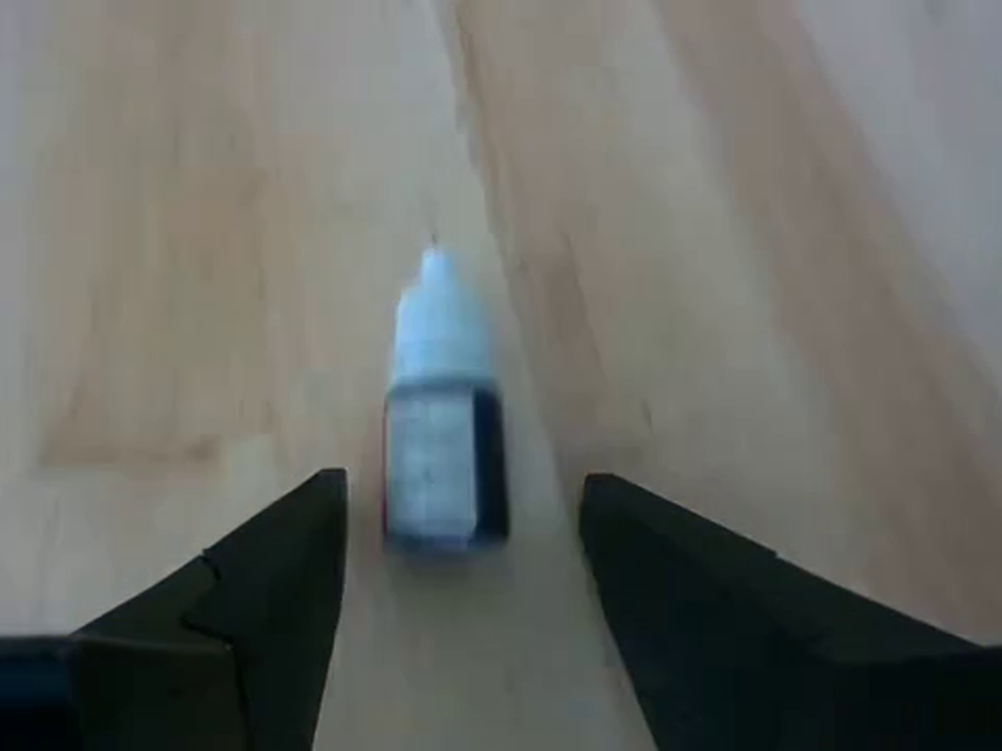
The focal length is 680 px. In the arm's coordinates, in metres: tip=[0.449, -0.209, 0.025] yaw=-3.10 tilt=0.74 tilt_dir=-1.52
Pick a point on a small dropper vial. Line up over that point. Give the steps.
Small dropper vial: at (443, 426)
Where the gripper would land: (469, 499)
Gap right in the image ~ -0.005 m
Gap up in the image ~ 0.008 m
Image right, in the arm's axes = (cos(yaw), sin(yaw)) = (cos(-3.10), sin(-3.10)) = (-0.999, -0.042)
Image up, in the arm's axes = (-sin(yaw), cos(yaw)) = (0.042, -0.999)
Move = gap right * image right + gap up * image up = -0.005 * (-0.999, -0.042) + 0.008 * (0.042, -0.999) = (0.005, -0.008) m
Goal = tip + move = (0.449, -0.209) + (0.005, -0.008) = (0.454, -0.217) m
Length of the move = sqrt(0.005**2 + (-0.008)**2) = 0.009 m
Lined up already (within 0.02 m)? 0.009 < 0.02, so yes
